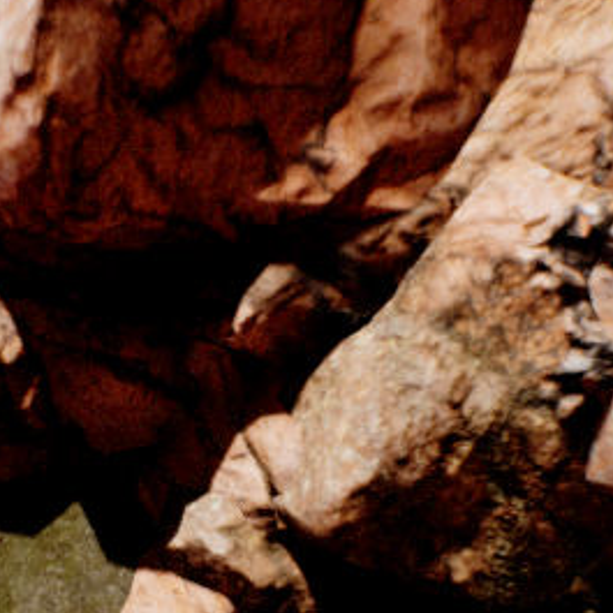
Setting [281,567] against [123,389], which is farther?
[123,389]

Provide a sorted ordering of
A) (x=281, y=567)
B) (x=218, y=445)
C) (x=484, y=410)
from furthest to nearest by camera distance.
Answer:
(x=218, y=445) > (x=281, y=567) > (x=484, y=410)

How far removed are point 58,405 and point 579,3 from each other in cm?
845

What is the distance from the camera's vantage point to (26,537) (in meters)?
10.9

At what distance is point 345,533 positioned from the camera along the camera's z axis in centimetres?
881

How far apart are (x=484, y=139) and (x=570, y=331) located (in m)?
2.81

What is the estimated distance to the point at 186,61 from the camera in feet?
31.3

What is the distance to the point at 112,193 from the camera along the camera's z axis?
9.57m

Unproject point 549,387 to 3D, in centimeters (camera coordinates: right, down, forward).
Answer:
(265, 102, 911)

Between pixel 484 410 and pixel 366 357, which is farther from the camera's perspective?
pixel 366 357

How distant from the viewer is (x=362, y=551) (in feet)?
30.0

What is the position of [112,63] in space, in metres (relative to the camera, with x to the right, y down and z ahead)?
(-2.34, -2.77, 8.94)

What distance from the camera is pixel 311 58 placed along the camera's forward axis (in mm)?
10311

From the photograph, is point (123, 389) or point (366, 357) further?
point (123, 389)

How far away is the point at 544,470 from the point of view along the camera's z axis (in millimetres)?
9065

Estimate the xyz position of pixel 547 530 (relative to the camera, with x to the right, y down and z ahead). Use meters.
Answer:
(2.76, 2.73, 9.18)

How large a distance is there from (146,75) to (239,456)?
512cm

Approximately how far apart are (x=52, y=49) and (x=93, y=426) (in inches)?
212

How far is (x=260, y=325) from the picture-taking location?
1029 cm

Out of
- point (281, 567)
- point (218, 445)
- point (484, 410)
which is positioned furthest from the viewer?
point (218, 445)

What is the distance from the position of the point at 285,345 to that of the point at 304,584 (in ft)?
11.0

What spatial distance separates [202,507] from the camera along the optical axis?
10218mm

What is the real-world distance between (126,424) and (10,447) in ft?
6.37
